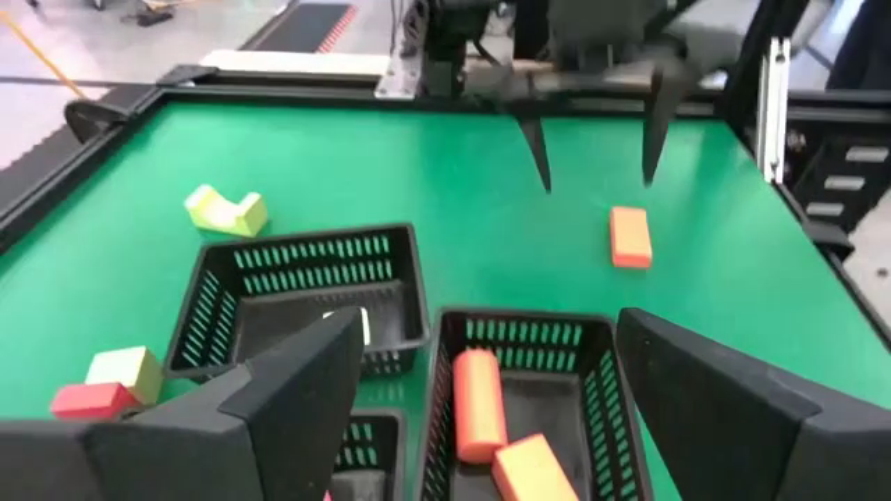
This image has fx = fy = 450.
Copying the photo's arrangement of the small red cube-shaped block at (85, 401) and the orange-red block at (526, 472) onto a shelf, which side would the orange-red block at (526, 472) occupy, left or right?
=> Right.
Once the photo is flipped left to right, which side of the frame holds the small red cube-shaped block at (85, 401), left or right?
=> Right.
